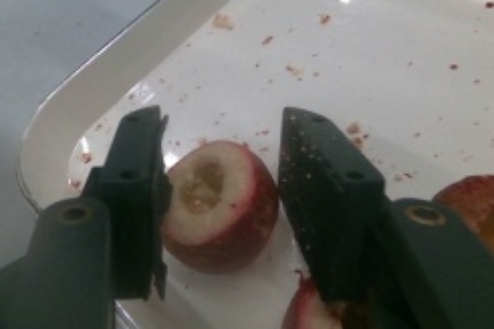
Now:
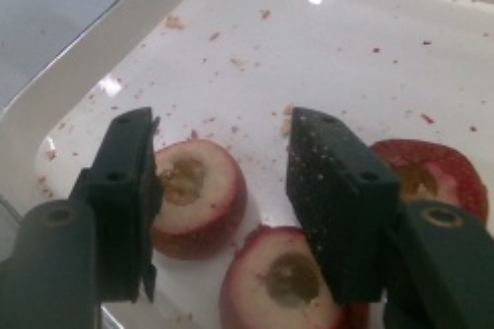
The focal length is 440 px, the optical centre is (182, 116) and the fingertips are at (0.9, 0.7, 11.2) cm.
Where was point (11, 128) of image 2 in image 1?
[45, 125]
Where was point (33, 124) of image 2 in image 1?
[69, 122]
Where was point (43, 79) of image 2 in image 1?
[82, 75]
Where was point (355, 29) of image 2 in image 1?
[429, 42]
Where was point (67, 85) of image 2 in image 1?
[107, 83]
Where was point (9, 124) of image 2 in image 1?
[44, 121]
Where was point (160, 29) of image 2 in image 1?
[207, 28]
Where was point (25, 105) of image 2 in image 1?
[61, 102]
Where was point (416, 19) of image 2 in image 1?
out of view
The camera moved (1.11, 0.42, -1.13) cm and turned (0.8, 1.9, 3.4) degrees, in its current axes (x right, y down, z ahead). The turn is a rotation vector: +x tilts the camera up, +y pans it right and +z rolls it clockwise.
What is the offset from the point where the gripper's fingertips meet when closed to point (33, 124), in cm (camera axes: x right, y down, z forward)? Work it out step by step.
Same point in image 1: (69, 122)
Lens distortion: small
With the camera's turn undone = (69, 122) rotated by (-0.8, -1.9, -3.4) degrees = (54, 135)
Parallax in x = 54 - 33 = 21 px
Pixels from centre = 54 - 182 = -128 px
Depth = (focal length * move right - pixels from centre * move ahead) / parallax = (440 * 1.11 - (-128) * (-1.13)) / 21 = (488.4 - 144.64) / 21 = 343.76 / 21 = 16.4 cm
Right of the camera = (x - centre x) * depth / focal length = (33 - 182) * 16.4 / 440 = -5.6 cm
Down from the camera = (y - centre y) * depth / focal length = (124 - 116) * 16.4 / 440 = 0.3 cm
From the fingertips = (right, down, depth) - fingertips = (-5.6, 0.3, 16.4) - (0.9, 0.7, 11.2) = (-6.5, -0.4, 5.2) cm
Would the fingertips close on that exact spot? no
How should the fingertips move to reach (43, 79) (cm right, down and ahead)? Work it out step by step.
Same point in image 1: (82, 75)
Lens distortion: small
With the camera's turn undone = (82, 75) rotated by (-0.8, -1.9, -3.4) degrees = (65, 87)
Parallax in x = 65 - 43 = 22 px
Pixels from centre = 65 - 182 = -117 px
Depth = (focal length * move right - pixels from centre * move ahead) / parallax = (440 * 1.11 - (-117) * (-1.13)) / 22 = (488.4 - 132.21) / 22 = 356.19 / 22 = 16.2 cm
Right of the camera = (x - centre x) * depth / focal length = (43 - 182) * 16.2 / 440 = -5.1 cm
Down from the camera = (y - centre y) * depth / focal length = (79 - 116) * 16.2 / 440 = -1.4 cm
From the fingertips = (right, down, depth) - fingertips = (-5.1, -1.4, 16.2) - (0.9, 0.7, 11.2) = (-6.0, -2.1, 5.0) cm
Would the fingertips close on that exact spot? no
